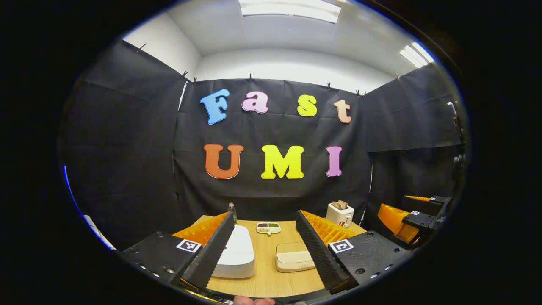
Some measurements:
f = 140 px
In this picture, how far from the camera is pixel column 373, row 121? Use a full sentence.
Seen from the camera, pixel column 373, row 121 lies at a depth of 1.012 metres.
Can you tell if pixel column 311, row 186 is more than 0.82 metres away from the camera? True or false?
true
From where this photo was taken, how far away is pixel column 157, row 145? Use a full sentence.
Pixel column 157, row 145 lies at roughly 0.707 metres from the camera.
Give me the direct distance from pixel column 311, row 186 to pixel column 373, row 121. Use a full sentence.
Pixel column 311, row 186 and pixel column 373, row 121 are 0.947 metres apart.
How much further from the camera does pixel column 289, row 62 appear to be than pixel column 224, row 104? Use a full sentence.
Measured from the camera, pixel column 289, row 62 sits behind pixel column 224, row 104 by 0.320 metres.
